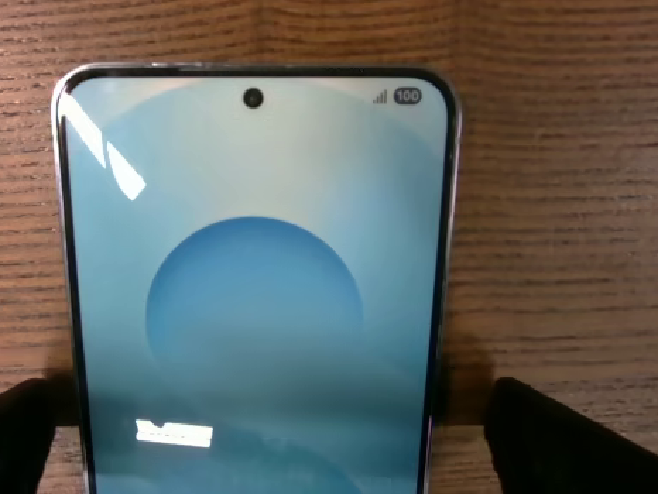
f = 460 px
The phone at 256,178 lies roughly 4.7 cm from the fingertips.
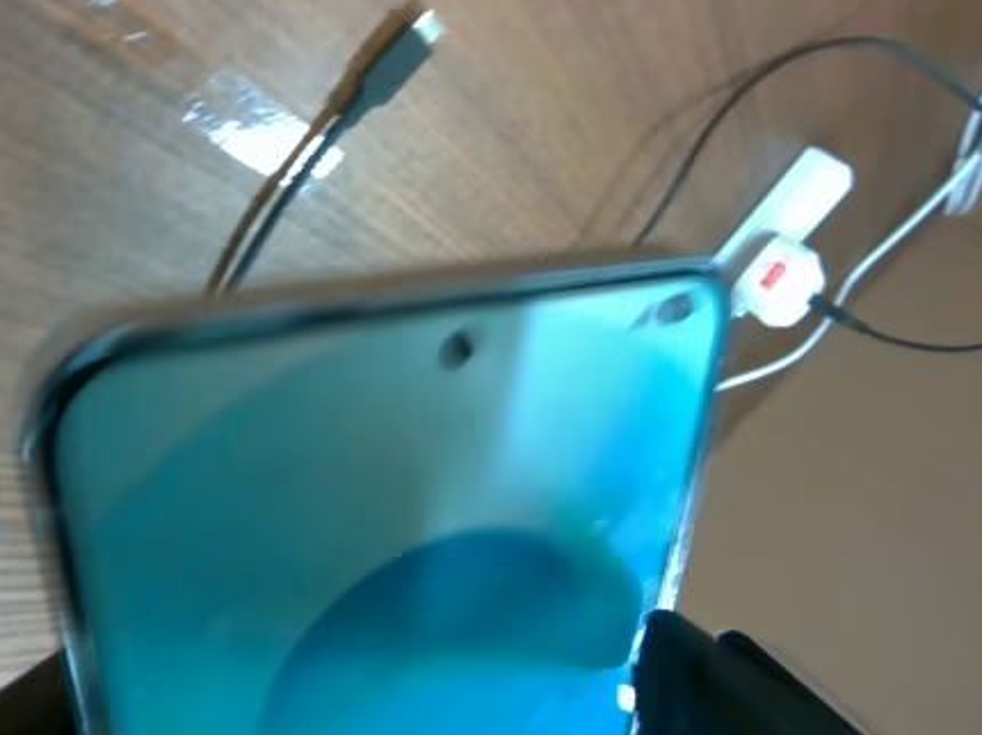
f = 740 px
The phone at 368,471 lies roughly 3.3 cm from the fingertips.
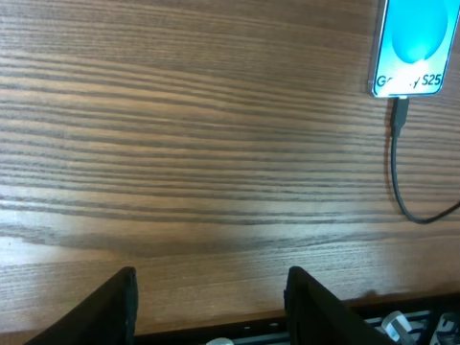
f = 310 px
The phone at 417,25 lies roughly 26.1 cm from the fingertips.
